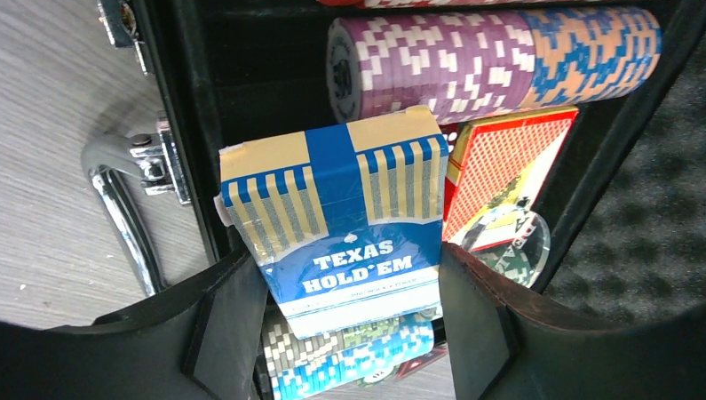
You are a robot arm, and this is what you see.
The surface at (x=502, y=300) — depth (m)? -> 0.086
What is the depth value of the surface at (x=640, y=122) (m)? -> 0.195
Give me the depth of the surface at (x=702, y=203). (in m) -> 0.188
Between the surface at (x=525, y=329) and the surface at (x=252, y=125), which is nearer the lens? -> surface at (x=525, y=329)
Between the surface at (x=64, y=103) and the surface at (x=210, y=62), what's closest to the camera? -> surface at (x=210, y=62)
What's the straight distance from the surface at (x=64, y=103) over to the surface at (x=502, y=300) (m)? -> 0.150
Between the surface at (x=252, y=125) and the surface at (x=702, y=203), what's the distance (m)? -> 0.219
